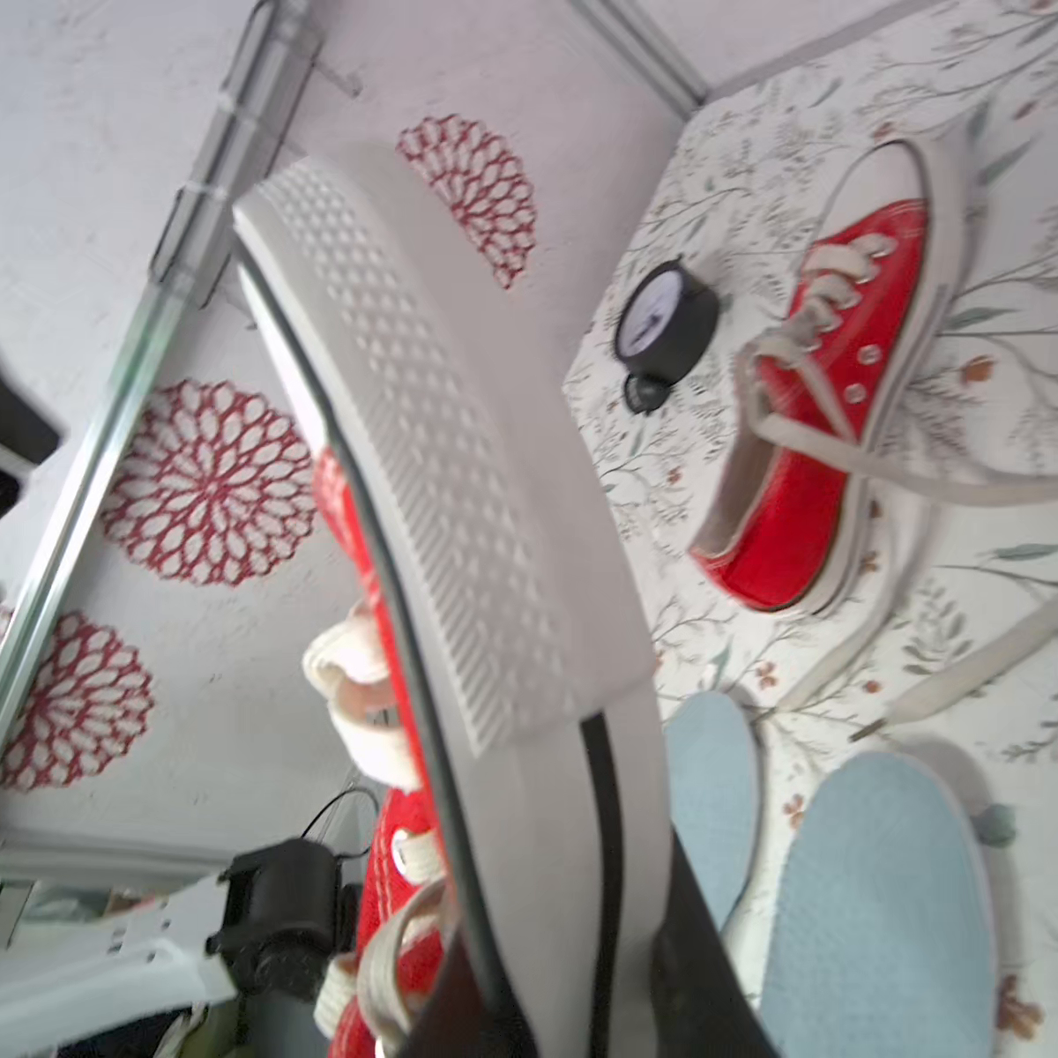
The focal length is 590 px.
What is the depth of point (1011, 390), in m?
0.261
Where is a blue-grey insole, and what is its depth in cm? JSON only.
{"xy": [877, 982], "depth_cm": 22.4}
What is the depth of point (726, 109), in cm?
57.1
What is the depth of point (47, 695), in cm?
61.6
